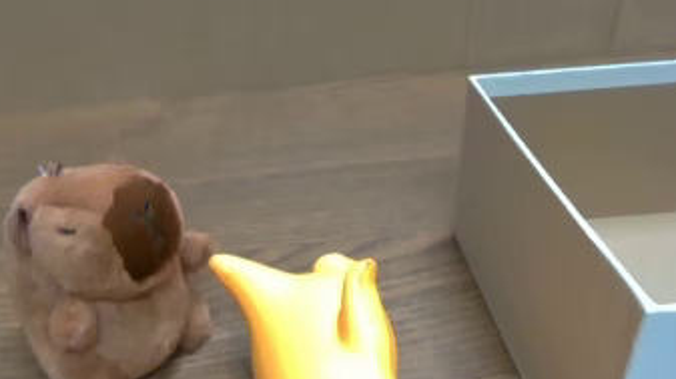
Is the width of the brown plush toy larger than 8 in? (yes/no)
no
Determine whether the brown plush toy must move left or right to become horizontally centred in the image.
right
